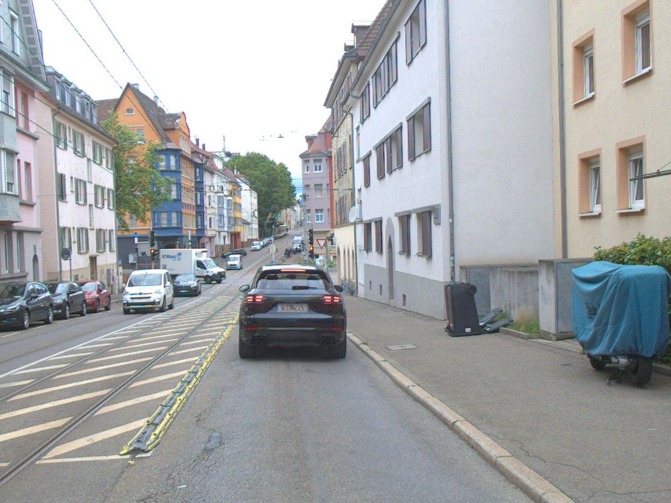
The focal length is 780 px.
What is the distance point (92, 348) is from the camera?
17.2 meters

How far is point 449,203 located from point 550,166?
113 inches

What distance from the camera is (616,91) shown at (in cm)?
1730

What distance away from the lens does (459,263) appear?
20866 millimetres

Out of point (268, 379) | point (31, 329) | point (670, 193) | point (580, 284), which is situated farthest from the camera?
point (31, 329)

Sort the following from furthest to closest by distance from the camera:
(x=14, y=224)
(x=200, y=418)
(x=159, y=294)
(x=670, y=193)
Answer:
(x=14, y=224) > (x=159, y=294) > (x=670, y=193) > (x=200, y=418)

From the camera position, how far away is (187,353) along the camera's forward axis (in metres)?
15.5

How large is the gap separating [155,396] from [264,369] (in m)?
3.11

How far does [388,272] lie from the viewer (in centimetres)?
3070

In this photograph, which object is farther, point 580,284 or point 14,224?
point 14,224

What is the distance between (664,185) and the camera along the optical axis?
15.3 meters

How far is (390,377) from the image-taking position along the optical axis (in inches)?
472

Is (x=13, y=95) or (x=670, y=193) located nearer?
(x=670, y=193)

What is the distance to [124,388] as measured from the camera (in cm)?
1114

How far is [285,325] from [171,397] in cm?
374

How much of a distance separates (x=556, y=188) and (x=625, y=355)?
41.1 ft

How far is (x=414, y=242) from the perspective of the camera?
82.0 ft

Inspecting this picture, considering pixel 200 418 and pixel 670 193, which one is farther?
pixel 670 193

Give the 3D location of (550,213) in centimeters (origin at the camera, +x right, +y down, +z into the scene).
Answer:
(571, -95, 2103)

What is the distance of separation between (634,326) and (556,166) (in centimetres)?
1308

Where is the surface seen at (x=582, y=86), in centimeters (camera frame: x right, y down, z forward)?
(602, -385, 1944)

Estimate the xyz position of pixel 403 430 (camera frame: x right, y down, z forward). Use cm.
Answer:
(68, 171, 786)

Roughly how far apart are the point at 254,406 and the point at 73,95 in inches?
1794
